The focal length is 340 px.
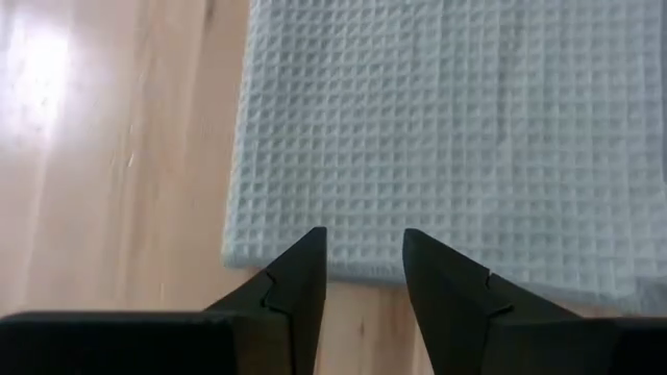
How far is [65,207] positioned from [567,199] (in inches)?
10.80

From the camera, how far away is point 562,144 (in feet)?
0.513

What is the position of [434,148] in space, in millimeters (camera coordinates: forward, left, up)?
(163, -47, 20)

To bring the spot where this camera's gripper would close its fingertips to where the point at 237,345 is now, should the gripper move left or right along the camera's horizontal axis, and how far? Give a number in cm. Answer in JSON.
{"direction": "left", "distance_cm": 2.0}

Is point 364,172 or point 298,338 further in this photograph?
point 364,172

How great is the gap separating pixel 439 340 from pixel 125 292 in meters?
0.183

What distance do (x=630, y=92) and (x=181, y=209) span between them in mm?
231

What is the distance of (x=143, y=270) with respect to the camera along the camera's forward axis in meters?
0.189

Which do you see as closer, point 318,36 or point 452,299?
point 452,299

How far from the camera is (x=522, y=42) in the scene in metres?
0.161

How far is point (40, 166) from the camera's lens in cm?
20.8

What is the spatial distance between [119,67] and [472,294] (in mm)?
233

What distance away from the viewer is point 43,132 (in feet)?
0.689

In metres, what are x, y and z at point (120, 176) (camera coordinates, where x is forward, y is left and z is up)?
(0.197, 0.127, 0.008)

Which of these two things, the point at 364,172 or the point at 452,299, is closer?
the point at 452,299

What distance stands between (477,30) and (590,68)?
0.055m

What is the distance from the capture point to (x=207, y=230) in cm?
18.4

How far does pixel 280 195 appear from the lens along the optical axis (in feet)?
0.570

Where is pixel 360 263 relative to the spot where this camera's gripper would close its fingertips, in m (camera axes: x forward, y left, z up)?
(0.056, -0.002, -0.017)

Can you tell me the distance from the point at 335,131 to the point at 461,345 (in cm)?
12.5

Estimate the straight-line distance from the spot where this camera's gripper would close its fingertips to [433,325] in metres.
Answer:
0.034

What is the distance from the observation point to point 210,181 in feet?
0.611

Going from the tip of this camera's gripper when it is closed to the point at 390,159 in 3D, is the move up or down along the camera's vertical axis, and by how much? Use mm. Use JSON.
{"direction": "up", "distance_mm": 34}

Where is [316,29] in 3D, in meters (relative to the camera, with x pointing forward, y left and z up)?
(0.179, 0.011, 0.086)

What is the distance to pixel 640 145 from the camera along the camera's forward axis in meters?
0.151
